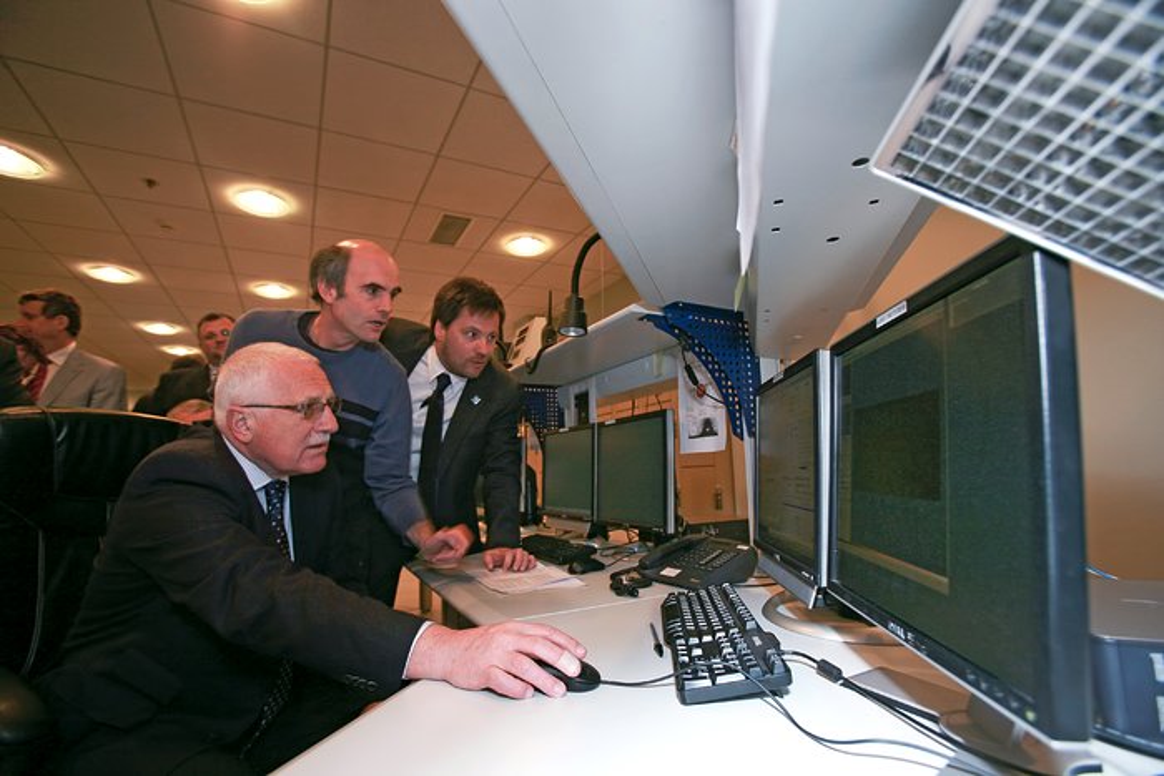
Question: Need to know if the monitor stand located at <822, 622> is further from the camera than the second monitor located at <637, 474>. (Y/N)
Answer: N

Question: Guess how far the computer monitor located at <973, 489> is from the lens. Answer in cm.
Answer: ~53.0 cm

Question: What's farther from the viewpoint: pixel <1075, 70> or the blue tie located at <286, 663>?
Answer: the blue tie located at <286, 663>

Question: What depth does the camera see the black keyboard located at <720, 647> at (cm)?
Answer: ~73.6 cm

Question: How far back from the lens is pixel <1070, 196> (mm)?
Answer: ~433 mm

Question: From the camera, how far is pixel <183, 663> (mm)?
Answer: ~949 mm

